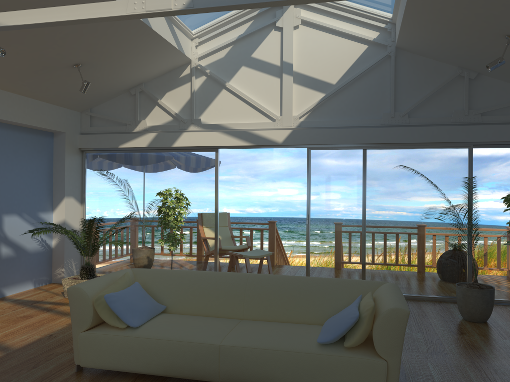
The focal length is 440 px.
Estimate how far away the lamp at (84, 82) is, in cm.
537.2
